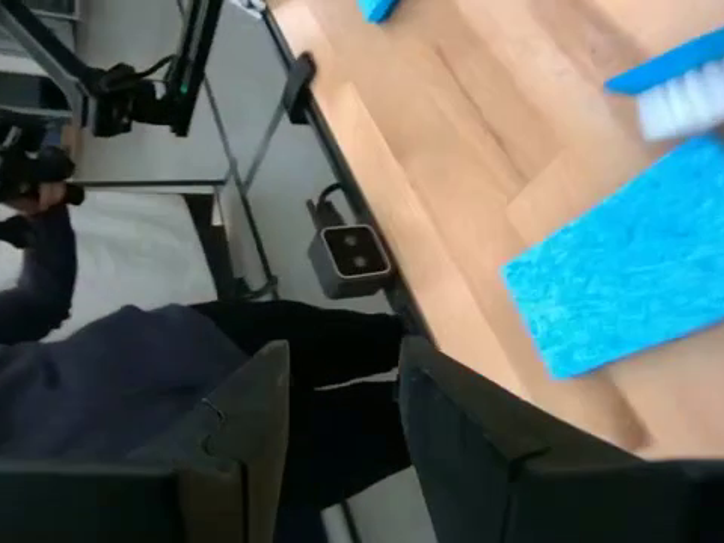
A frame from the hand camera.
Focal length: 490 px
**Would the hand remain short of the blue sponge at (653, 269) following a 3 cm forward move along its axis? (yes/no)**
yes

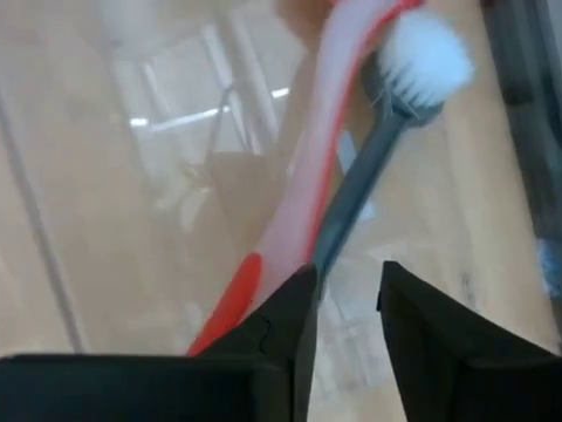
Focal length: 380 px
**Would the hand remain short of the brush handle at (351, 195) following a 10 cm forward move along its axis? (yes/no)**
no

